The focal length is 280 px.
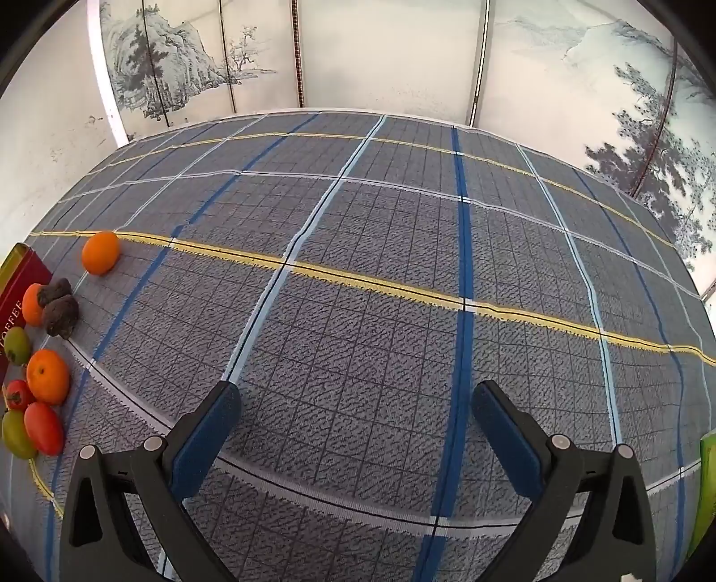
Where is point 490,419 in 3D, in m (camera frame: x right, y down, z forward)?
(0.050, 0.043, 0.087)

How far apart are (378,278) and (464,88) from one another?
69.1cm

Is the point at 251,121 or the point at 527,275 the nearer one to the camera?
the point at 527,275

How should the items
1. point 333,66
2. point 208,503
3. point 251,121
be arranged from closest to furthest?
point 208,503 < point 251,121 < point 333,66

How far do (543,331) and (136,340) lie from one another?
236mm

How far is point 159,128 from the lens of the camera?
39.48 inches

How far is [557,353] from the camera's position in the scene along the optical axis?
0.392 feet

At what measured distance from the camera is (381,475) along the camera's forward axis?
0.092 meters

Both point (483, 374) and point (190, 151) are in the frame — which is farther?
point (190, 151)

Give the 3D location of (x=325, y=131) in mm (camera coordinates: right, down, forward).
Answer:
(-39, -217, 298)

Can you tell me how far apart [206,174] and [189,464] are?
0.285m

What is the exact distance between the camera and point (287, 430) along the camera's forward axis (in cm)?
10.3

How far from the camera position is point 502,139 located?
32.3cm

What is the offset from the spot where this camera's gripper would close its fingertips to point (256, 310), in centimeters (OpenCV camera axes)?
(-5.3, -3.3, 0.9)

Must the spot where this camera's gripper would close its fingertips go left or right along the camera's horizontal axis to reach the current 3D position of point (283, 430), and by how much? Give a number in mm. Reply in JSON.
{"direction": "left", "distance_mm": 31}

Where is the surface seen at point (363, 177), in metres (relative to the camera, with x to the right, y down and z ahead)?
(0.007, -0.108, 0.219)

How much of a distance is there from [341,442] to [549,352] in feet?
0.380

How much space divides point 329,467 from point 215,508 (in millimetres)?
54

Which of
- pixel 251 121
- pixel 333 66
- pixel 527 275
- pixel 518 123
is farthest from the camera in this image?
pixel 333 66

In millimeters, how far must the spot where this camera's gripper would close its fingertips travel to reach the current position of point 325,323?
32

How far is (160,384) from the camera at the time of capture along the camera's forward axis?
0.111 m

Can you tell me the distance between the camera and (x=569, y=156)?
0.465m

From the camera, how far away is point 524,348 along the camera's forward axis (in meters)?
0.123

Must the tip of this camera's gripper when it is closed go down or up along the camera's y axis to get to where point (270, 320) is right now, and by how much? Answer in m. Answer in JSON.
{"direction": "up", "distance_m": 0.028}

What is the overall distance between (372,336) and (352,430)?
0.045 metres

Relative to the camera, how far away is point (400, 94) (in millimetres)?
575

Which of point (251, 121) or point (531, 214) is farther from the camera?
point (251, 121)
